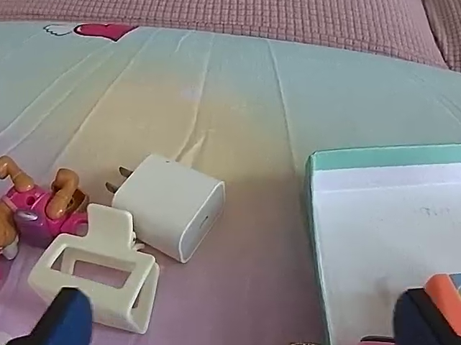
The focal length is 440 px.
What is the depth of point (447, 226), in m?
0.22
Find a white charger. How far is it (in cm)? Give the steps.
Pixel: (171, 202)
Endpoints: (126, 178), (210, 228)
Apparent span = √((210 − 126)² + (228 − 178)²) = 98 px
Physical span ≈ 4.8 cm
Distance from the camera = focal length × physical span ÷ apparent span = 440 × 4.8 ÷ 98 = 21.6 cm
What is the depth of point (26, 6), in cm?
38.5
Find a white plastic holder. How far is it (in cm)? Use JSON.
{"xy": [107, 244], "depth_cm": 19.3}
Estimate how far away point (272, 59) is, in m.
0.31
